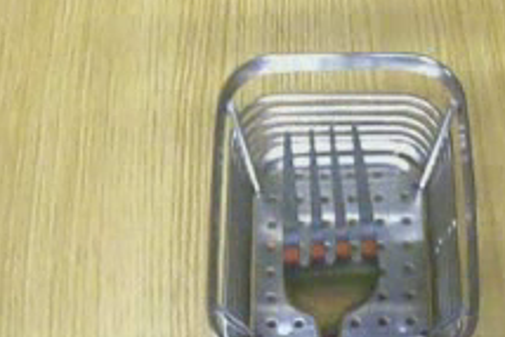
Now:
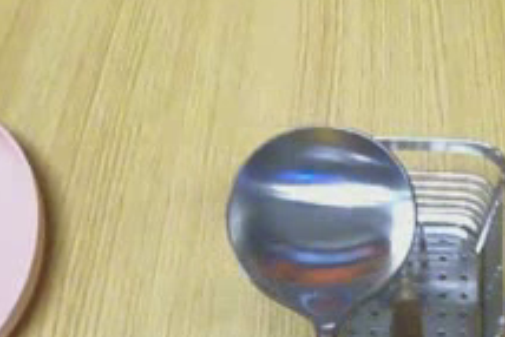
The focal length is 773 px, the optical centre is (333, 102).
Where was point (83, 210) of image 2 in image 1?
out of view
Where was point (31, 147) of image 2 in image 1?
out of view
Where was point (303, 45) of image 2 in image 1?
out of view
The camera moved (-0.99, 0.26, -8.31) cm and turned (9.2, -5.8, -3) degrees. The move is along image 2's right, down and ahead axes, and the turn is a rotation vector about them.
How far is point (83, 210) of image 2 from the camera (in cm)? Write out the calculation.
Match in image 1: out of view, so can't triangulate
Estimated depth: about 42.2 cm
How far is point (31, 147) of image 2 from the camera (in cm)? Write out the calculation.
Match in image 1: out of view, so can't triangulate
Estimated depth: about 45.4 cm
